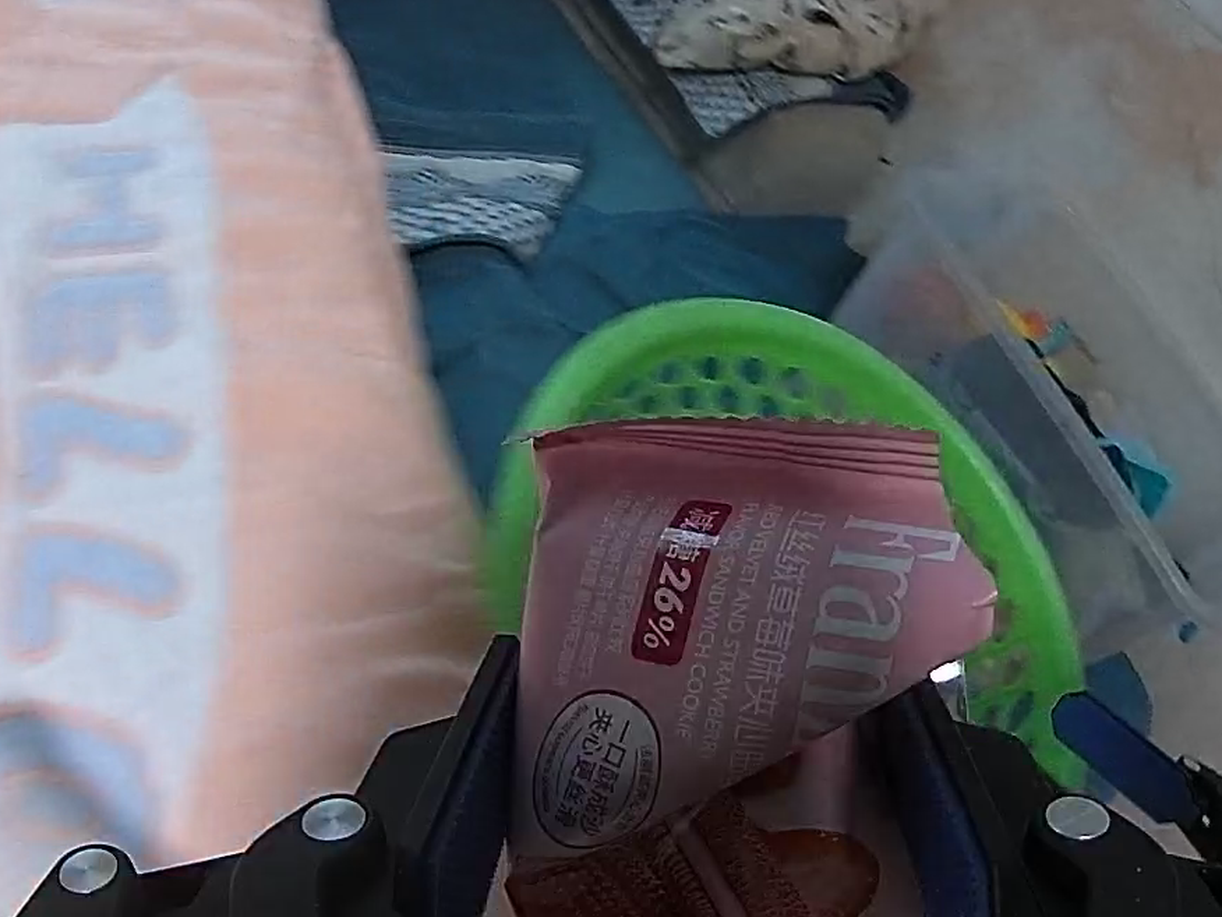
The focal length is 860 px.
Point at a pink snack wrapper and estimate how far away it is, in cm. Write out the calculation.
Location: (734, 585)
Edge pixels: (522, 635), (975, 645)
Size in the image = sqrt((975 - 522)^2 + (645 - 635)^2) = 453 px
Physical size ≈ 5.5 cm
Depth = focal length * physical size / size in the image = 860 * 5.5 / 453 = 10.4 cm
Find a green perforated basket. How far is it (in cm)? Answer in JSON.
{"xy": [695, 358], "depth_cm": 35.0}
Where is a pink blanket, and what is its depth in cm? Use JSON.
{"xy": [28, 503], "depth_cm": 18.7}
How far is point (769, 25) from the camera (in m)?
0.835
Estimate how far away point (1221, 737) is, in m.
0.811
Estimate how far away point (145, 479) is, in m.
0.211
